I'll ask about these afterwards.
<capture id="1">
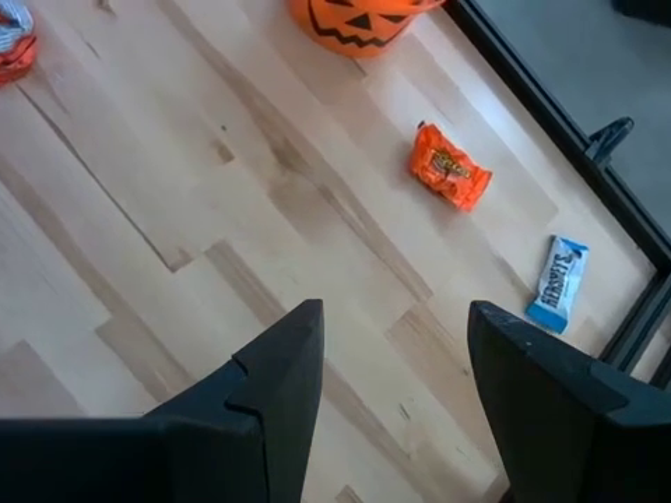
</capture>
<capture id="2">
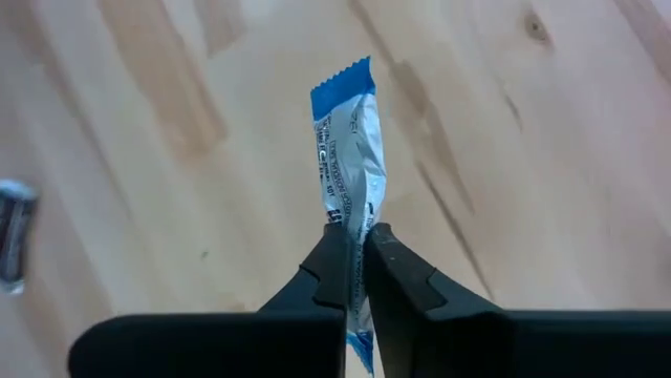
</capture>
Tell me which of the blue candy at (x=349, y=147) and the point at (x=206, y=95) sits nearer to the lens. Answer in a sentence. In this photo, of the blue candy at (x=349, y=147) and the point at (x=206, y=95), the one closer to the camera is the blue candy at (x=349, y=147).
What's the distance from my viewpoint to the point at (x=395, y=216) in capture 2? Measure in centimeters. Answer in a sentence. Along the camera's viewing axis, the point at (x=395, y=216) in capture 2 is 18.9 cm out.
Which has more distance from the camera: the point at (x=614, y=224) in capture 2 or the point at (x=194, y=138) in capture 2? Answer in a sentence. Checking the point at (x=194, y=138) in capture 2 against the point at (x=614, y=224) in capture 2, the farther from the camera turns out to be the point at (x=194, y=138) in capture 2.
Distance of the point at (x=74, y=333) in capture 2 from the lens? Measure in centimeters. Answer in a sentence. The range from the camera to the point at (x=74, y=333) in capture 2 is 23.8 cm.
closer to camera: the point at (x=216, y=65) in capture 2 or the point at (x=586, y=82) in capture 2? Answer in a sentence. Checking the point at (x=216, y=65) in capture 2 against the point at (x=586, y=82) in capture 2, the one with less depth is the point at (x=586, y=82) in capture 2.
